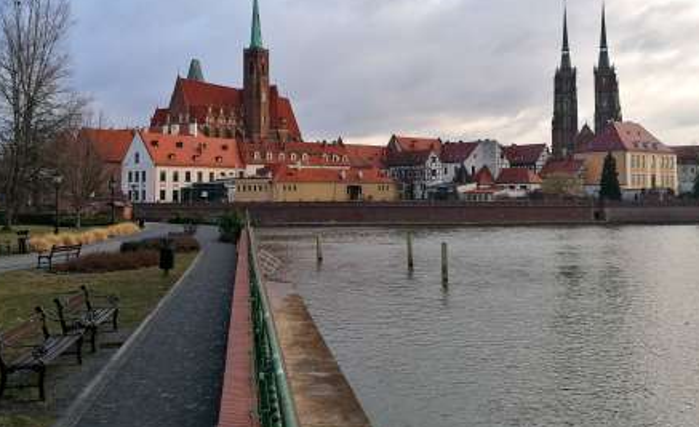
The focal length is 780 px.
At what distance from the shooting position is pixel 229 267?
2751 centimetres

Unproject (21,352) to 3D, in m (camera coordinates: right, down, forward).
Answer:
(-5.27, 2.24, 12.53)

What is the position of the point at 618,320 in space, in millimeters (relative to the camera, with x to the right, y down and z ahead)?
(8270, 3301, 23843)

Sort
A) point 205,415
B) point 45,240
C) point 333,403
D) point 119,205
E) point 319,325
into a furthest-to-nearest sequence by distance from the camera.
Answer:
1. point 119,205
2. point 45,240
3. point 319,325
4. point 333,403
5. point 205,415

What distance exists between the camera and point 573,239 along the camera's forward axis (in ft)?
221

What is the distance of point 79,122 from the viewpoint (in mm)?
57092

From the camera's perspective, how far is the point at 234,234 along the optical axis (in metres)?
44.0

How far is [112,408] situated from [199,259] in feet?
74.1

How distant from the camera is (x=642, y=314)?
2518 cm

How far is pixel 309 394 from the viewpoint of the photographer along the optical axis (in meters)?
11.7

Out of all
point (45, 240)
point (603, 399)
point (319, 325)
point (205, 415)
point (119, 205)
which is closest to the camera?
point (205, 415)

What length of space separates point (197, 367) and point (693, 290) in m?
26.1

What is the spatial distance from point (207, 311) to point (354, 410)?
6877mm

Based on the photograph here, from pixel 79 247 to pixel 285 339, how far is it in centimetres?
1635

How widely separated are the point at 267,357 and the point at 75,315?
9.60 m

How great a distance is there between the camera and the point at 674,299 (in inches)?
1129

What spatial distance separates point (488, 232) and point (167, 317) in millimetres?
64684

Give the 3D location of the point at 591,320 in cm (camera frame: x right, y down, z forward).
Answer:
(739, 328, 2371)

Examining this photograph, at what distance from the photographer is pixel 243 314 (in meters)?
13.1

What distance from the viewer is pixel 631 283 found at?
111 feet

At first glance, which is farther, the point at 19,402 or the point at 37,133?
the point at 37,133

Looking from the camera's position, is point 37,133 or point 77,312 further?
point 37,133
